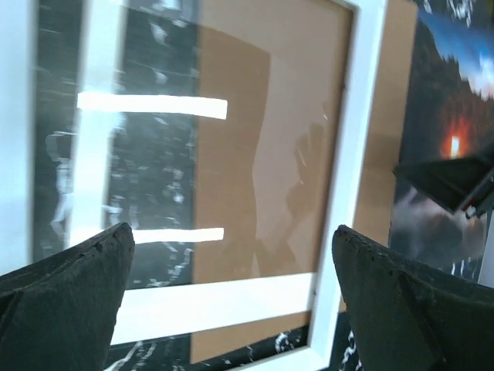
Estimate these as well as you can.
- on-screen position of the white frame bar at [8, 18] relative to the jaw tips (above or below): above
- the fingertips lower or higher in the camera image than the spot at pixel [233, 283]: higher
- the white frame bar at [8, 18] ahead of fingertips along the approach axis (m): 0.14
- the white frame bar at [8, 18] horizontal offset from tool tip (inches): 6 left
